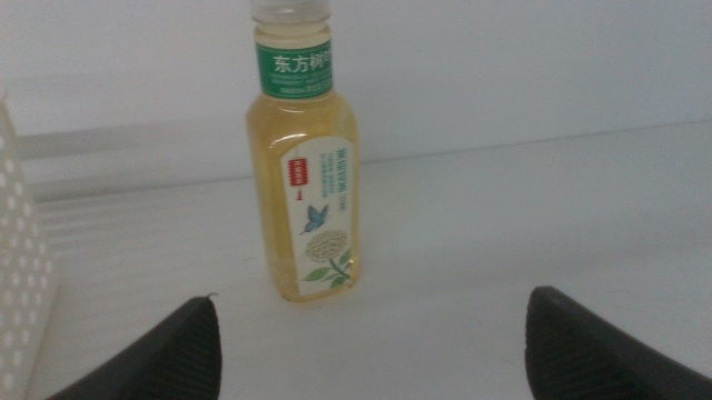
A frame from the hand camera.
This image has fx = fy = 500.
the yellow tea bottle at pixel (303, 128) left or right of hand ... Left
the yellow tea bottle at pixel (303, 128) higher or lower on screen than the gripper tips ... Higher
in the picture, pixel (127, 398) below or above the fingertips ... Below
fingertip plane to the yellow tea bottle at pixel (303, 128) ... 0.171 metres
